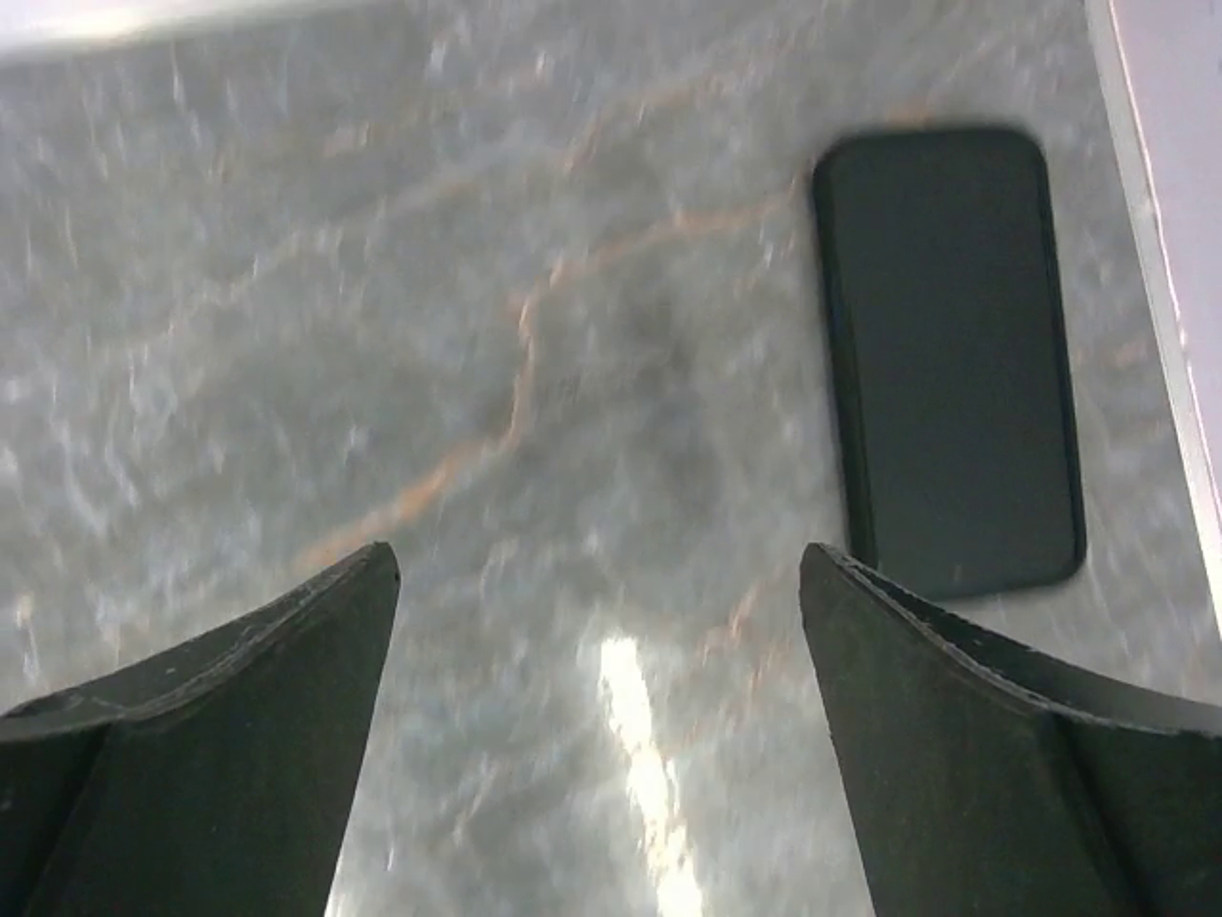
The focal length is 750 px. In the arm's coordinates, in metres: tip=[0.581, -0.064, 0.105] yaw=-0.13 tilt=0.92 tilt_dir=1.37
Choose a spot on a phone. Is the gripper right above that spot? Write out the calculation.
Phone: at (930, 218)
Spot straight below the gripper: (575, 542)
Gap right in the image: about 0.112 m
Gap up in the image: about 0.101 m
Image right, in the arm's axes = (cos(yaw), sin(yaw)) = (cos(-0.13), sin(-0.13)) = (0.992, -0.130)
Image up, in the arm's axes = (-sin(yaw), cos(yaw)) = (0.130, 0.992)
Move = gap right * image right + gap up * image up = 0.112 * (0.992, -0.130) + 0.101 * (0.130, 0.992) = (0.124, 0.086) m
Target = tip + move = (0.581, -0.064) + (0.124, 0.086) = (0.705, 0.022) m
Distance to move = sqrt(0.124^2 + 0.086^2) = 0.151 m
Lined up (within 0.02 m)? 0.151 >= 0.02, so no
